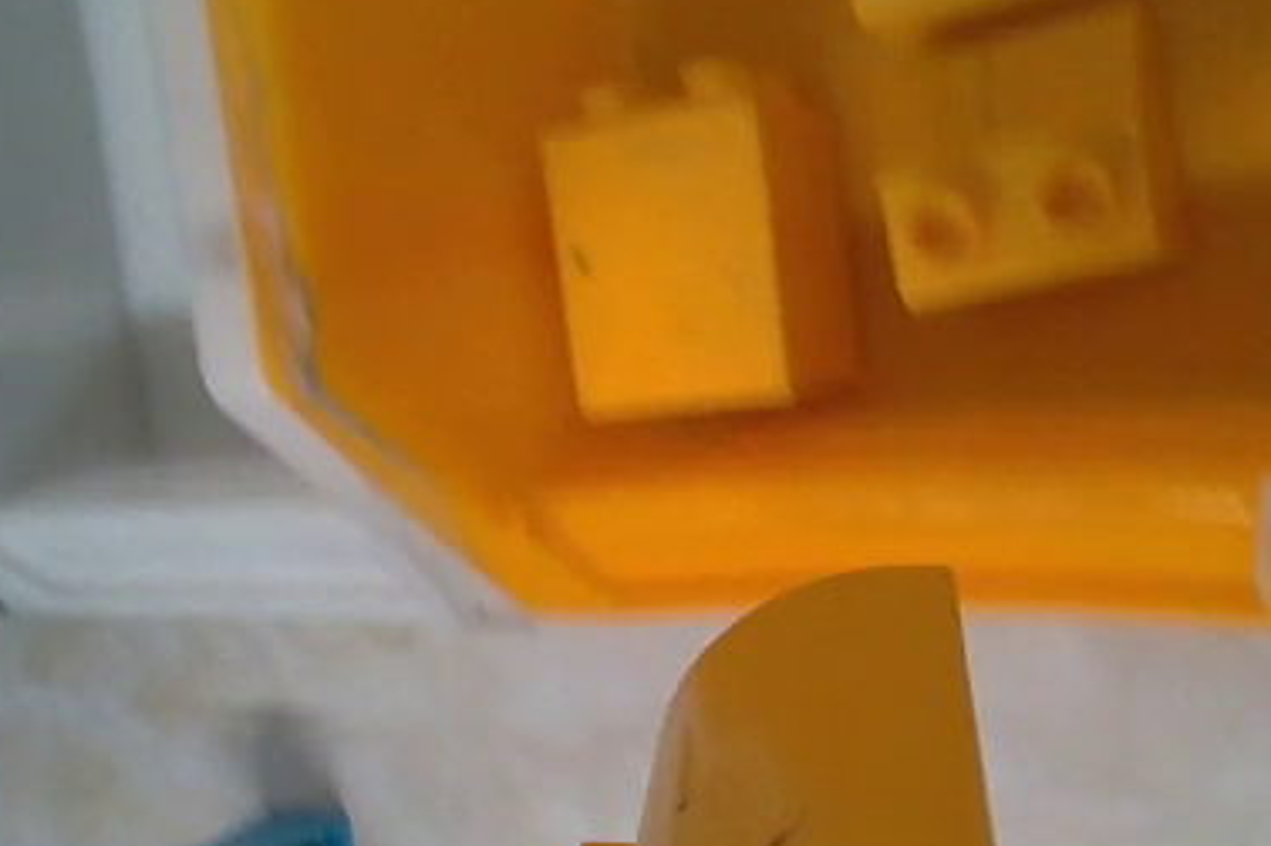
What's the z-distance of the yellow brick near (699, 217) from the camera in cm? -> 17.2
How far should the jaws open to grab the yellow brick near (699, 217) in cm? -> 4.1
